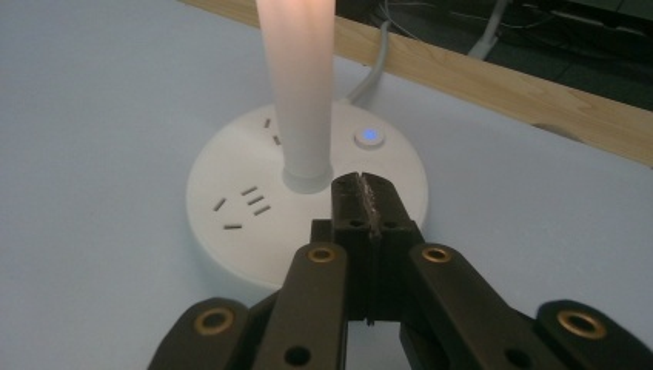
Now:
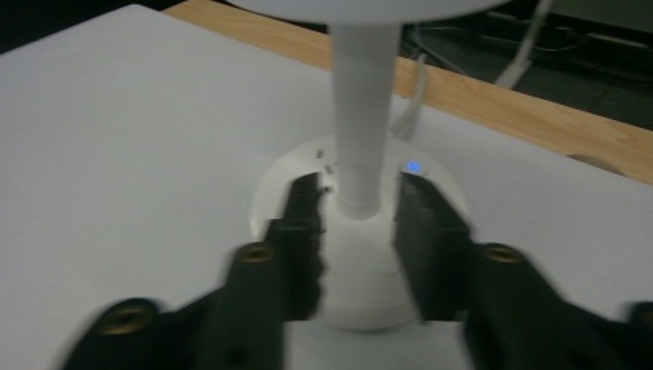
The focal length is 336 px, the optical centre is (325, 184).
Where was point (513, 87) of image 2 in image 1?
[481, 64]
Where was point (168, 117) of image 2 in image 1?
[101, 87]
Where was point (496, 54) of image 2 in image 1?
[465, 31]
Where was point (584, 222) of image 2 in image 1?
[546, 191]
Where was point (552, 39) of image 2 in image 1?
[518, 16]
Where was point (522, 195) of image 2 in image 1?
[485, 164]
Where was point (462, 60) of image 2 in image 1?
[432, 37]
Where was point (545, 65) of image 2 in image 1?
[512, 42]
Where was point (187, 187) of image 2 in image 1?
[119, 164]
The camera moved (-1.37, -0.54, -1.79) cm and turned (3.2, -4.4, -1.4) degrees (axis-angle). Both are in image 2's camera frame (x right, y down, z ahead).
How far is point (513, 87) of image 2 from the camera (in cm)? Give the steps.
Same point in image 1: (481, 64)
Lens distortion: small
With the camera's turn undone = (481, 64) rotated by (-3.2, 4.4, 1.4) degrees = (513, 85)
Disparity in y = 85 - 87 = -2 px, too small to triangulate
Depth by eye ≈ 150.1 cm
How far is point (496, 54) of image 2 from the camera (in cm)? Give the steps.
Same point in image 1: (465, 31)
Lens distortion: small
With the camera's turn undone = (465, 31) rotated by (-3.2, 4.4, 1.4) degrees = (496, 52)
Disparity in y = 52 - 54 = -2 px, too small to triangulate
Depth by eye ≈ 168.8 cm
